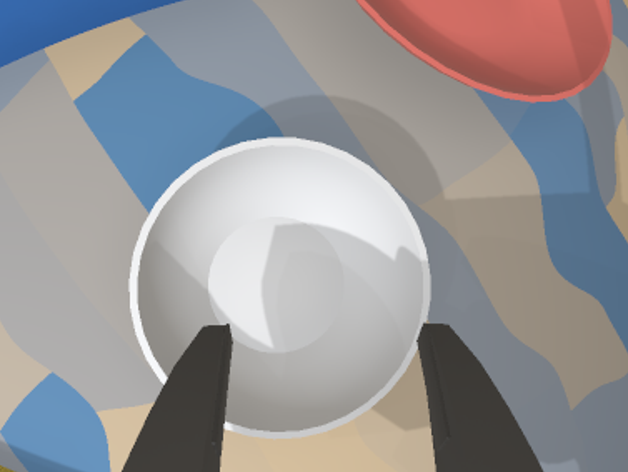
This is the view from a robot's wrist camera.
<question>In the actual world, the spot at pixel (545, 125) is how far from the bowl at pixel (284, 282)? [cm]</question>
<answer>17.0 centimetres.</answer>
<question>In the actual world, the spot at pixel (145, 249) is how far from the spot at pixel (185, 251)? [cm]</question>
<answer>2.5 centimetres.</answer>
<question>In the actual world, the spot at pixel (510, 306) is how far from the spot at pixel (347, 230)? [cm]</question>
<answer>10.0 centimetres.</answer>
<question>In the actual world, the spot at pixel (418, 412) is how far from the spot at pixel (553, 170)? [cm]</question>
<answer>15.0 centimetres.</answer>
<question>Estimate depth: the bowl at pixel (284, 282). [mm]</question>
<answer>188 millimetres.</answer>
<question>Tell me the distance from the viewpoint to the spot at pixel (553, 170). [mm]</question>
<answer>220 millimetres.</answer>
